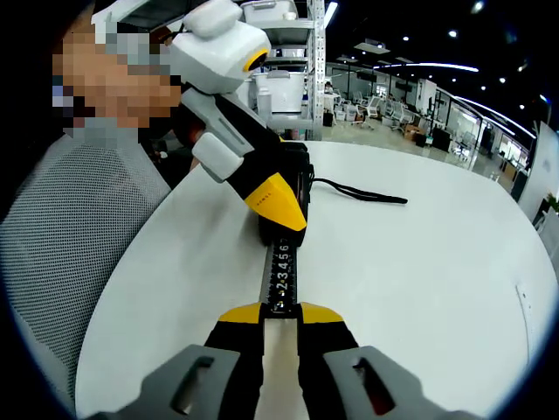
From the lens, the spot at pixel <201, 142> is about 4 inches away.
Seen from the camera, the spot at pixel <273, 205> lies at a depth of 5 inches.
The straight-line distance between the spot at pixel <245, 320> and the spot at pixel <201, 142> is 4 inches.
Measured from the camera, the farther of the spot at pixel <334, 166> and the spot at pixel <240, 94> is the spot at pixel <240, 94>.
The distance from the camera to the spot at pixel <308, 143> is 17 inches.
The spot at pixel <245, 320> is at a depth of 3 inches.
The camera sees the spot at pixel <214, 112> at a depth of 5 inches.
